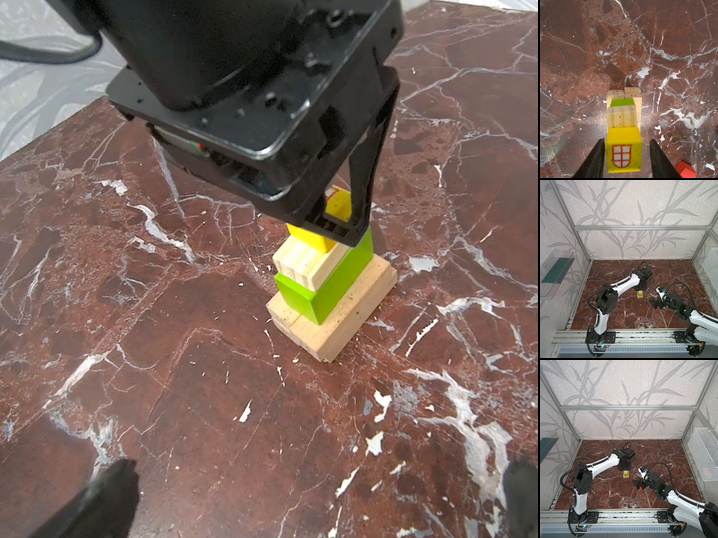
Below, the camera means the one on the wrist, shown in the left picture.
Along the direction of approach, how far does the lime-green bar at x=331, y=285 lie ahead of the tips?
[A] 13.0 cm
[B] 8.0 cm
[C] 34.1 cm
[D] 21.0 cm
[A]
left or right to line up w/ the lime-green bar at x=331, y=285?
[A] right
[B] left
[A]
